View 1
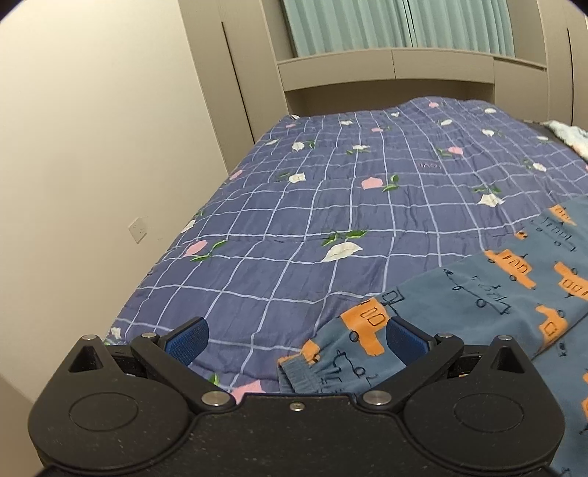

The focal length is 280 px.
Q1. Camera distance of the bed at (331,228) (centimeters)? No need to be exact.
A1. 42 cm.

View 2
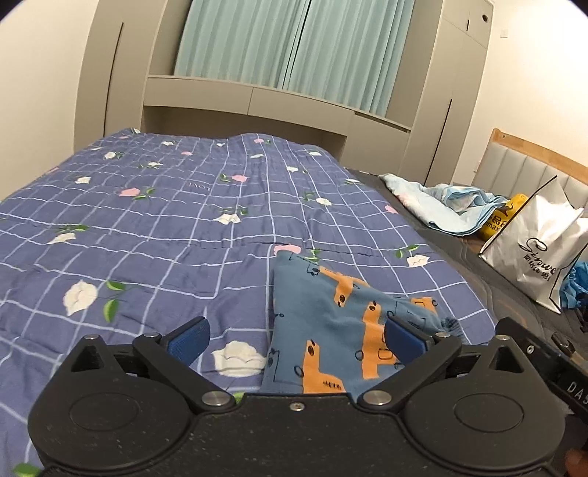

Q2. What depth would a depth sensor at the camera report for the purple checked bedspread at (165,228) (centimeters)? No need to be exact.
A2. 41 cm.

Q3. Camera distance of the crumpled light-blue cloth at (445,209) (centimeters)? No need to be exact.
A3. 98 cm.

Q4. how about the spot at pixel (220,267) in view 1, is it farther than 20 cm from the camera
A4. Yes.

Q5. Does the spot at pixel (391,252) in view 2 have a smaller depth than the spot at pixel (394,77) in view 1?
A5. Yes.

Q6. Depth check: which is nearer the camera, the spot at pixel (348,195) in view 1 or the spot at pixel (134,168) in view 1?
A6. The spot at pixel (348,195) in view 1.

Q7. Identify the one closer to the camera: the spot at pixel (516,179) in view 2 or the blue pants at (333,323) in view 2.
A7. The blue pants at (333,323) in view 2.

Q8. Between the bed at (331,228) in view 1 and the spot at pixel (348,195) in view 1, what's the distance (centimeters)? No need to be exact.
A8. 11 cm.

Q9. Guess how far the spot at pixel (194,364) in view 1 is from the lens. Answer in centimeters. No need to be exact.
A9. 27 cm.

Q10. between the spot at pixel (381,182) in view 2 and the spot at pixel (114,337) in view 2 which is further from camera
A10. The spot at pixel (381,182) in view 2.

